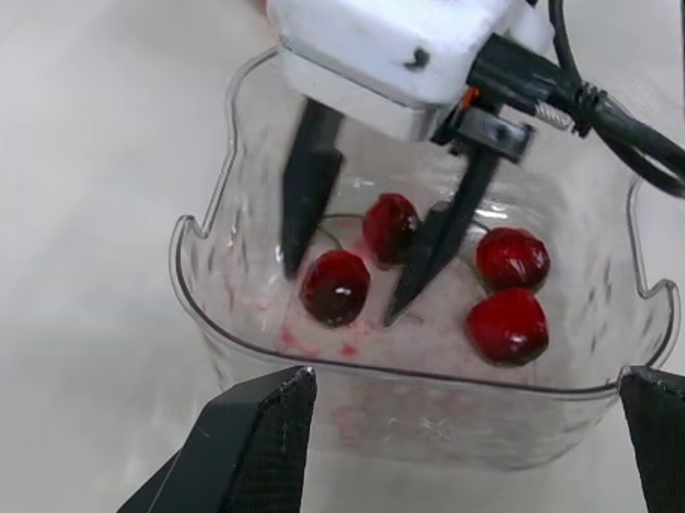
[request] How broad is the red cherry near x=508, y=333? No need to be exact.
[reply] 1 inch
